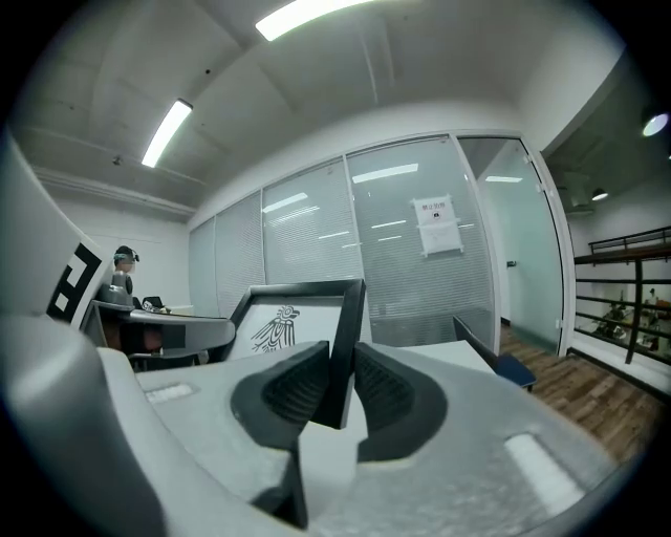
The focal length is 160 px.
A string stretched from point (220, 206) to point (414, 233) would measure 9.2 feet.
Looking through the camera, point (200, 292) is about 7.4 feet away.
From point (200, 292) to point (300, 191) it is 8.1 feet.
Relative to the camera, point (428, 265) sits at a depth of 4.0 feet.
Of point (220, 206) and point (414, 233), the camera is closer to point (414, 233).
